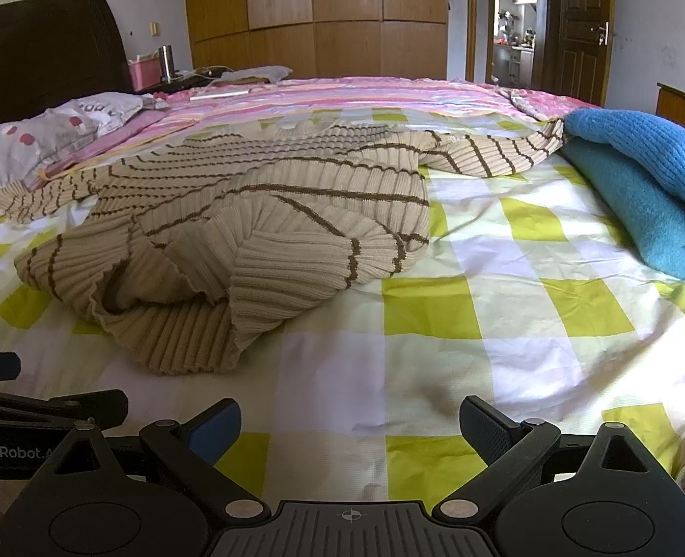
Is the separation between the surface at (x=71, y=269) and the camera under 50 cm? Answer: Yes.
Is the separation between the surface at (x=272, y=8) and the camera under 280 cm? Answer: Yes.
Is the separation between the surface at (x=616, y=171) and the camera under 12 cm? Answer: No.
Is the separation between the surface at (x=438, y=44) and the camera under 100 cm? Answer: No.
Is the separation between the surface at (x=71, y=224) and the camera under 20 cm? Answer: No.
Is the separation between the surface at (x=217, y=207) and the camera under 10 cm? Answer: No.
